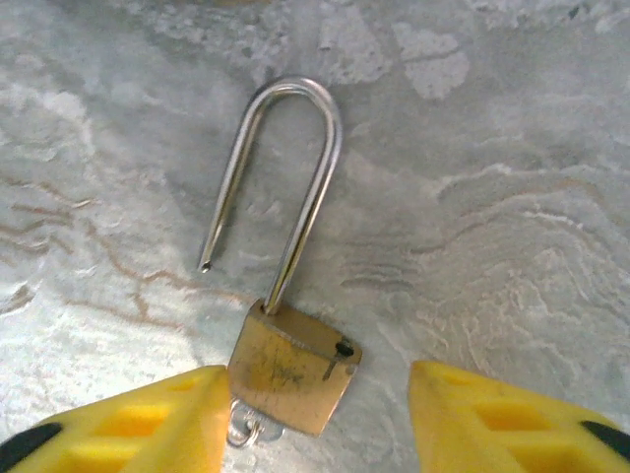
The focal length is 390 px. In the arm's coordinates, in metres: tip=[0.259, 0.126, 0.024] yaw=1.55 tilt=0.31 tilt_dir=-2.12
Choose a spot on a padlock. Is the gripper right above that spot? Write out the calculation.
Padlock: pixel (293, 365)
Spot straight below the gripper: (320, 382)
Gap right in the picture ≈ -0.006 m
Gap up in the picture ≈ 0.005 m
Picture right, in the arm's axes = (cos(yaw), sin(yaw)) = (cos(1.55), sin(1.55)) = (0.021, 1.000)
Picture up, in the arm's axes = (-sin(yaw), cos(yaw)) = (-1.000, 0.021)
Move = gap right × picture right + gap up × picture up = -0.006 × (0.021, 1.000) + 0.005 × (-1.000, 0.021) = (-0.005, -0.006) m
Goal = tip + move = (0.259, 0.126) + (-0.005, -0.006) = (0.254, 0.120) m
Length of the move = √((-0.005)² + (-0.006)²) = 0.008 m
Lined up (within 0.02 m)? 0.008 < 0.02, so yes
